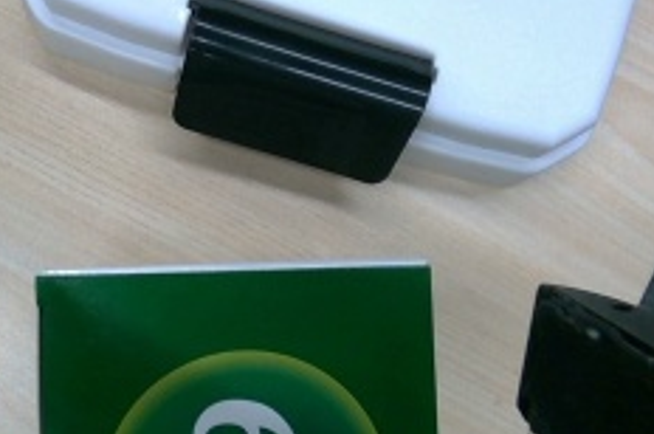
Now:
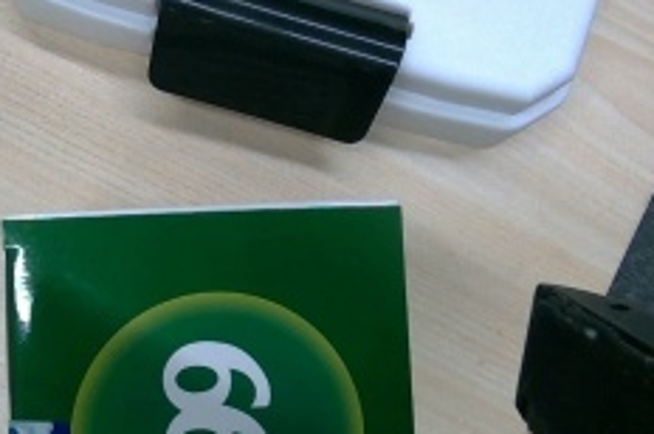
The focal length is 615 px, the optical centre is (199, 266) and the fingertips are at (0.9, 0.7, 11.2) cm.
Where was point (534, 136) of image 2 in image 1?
[554, 177]
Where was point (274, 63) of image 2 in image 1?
[299, 105]
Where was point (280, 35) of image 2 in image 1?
[304, 77]
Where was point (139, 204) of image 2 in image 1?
[163, 246]
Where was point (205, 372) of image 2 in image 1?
[235, 430]
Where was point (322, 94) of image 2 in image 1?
[346, 136]
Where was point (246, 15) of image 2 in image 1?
[271, 57]
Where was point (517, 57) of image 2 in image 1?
[540, 104]
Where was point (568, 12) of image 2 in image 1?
[592, 59]
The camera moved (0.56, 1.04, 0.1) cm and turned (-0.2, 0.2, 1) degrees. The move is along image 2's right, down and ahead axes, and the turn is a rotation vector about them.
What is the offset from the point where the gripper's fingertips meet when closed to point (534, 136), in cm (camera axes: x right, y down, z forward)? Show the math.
Same point in image 1: (554, 177)
Lens distortion: small
With the camera's turn undone = (554, 177) rotated by (0.2, -0.2, -1) degrees = (550, 169)
Shift in y = 169 − 136 = 33 px
Pixels from centre = 169 − 266 = -97 px
Depth = (focal length × move down − pixels from centre × move ahead) ÷ shift = (615 × 1.04 − (-97) × 0.1) ÷ 33 = (639.6 − (-9.7)) ÷ 33 = 649.3 ÷ 33 = 19.7 cm
Right of the camera = (x − centre x) × depth ÷ focal length = (534 − 199) × 19.7 ÷ 615 = 10.7 cm
Down from the camera = (y − centre y) × depth ÷ focal length = (136 − 266) × 19.7 ÷ 615 = -4.2 cm
Offset = (right, down, depth) − fingertips = (10.7, -4.2, 19.7) − (0.9, 0.7, 11.2) = (9.8, -4.9, 8.5) cm
Is that point where the fingertips would close? no
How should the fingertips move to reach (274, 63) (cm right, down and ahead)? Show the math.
Same point in image 1: (299, 105)
Lens distortion: small
With the camera's turn undone = (299, 105) rotated by (0.2, -0.2, -1) degrees = (294, 101)
Shift in y = 101 − 63 = 38 px
Pixels from centre = 101 − 266 = -165 px
Depth = (focal length × move down − pixels from centre × move ahead) ÷ shift = (615 × 1.04 − (-165) × 0.1) ÷ 38 = (639.6 − (-16.5)) ÷ 38 = 656.1 ÷ 38 = 17.3 cm
Right of the camera = (x − centre x) × depth ÷ focal length = (274 − 199) × 17.3 ÷ 615 = 2.1 cm
Down from the camera = (y − centre y) × depth ÷ focal length = (63 − 266) × 17.3 ÷ 615 = -5.7 cm
Offset = (right, down, depth) − fingertips = (2.1, -5.7, 17.3) − (0.9, 0.7, 11.2) = (1.2, -6.4, 6.1) cm
Is that point where the fingertips would close? no
